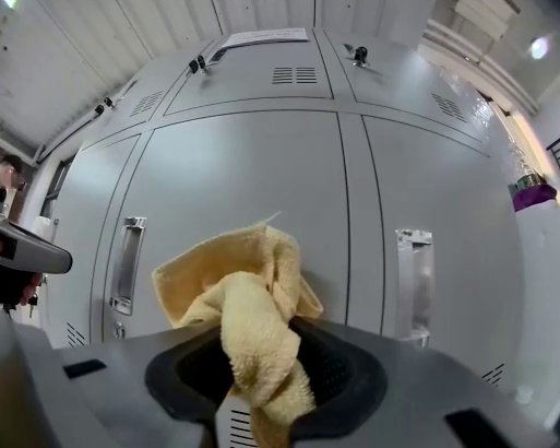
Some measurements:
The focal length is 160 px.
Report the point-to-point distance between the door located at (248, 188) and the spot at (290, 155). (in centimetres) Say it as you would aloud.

Five centimetres.

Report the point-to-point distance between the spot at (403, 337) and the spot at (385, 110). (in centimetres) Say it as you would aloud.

Twenty-six centimetres.

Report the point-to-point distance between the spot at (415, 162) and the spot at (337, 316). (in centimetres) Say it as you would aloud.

Eighteen centimetres.

